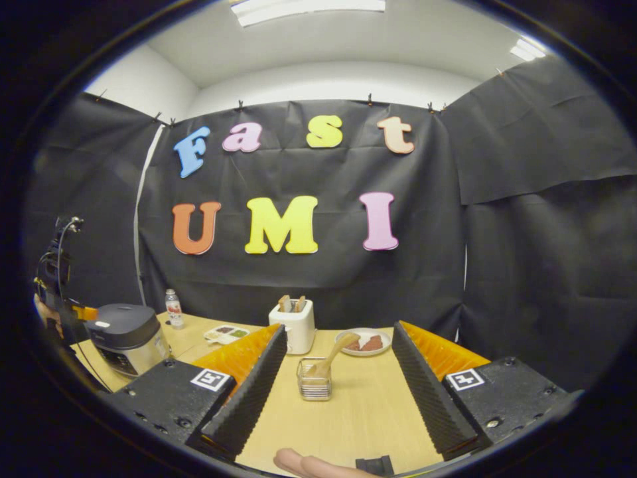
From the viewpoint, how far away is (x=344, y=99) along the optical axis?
1.12m

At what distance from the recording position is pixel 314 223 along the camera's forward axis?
101.9 cm

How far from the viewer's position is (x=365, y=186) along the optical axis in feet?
3.33

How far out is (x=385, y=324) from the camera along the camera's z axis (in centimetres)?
92.2

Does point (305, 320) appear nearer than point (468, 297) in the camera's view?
Yes

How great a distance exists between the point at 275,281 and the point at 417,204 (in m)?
0.82

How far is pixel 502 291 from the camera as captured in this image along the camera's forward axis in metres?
0.63

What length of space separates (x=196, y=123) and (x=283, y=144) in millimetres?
760

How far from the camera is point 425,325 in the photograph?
2.952ft

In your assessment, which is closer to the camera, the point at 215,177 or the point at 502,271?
the point at 502,271

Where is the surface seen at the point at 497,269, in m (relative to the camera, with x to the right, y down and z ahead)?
(0.770, 0.148, 0.672)

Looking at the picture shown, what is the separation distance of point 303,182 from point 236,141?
0.55 m

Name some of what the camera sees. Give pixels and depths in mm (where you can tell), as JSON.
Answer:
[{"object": "wooden spoon", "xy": [333, 356], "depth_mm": 401}, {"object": "plate", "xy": [364, 338]}, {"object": "table", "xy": [361, 417]}, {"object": "toaster", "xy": [296, 325], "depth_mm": 616}, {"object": "chopstick holder", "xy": [314, 378], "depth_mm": 377}, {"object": "rice cooker", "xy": [127, 338]}]

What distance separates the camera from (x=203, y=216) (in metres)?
1.04

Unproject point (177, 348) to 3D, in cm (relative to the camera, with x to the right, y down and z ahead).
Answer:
(-51.7, 43.2, 53.7)

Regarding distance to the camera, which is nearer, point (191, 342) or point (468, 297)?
point (191, 342)

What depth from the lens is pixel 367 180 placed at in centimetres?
101.9

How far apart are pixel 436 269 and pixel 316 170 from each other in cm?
83.0
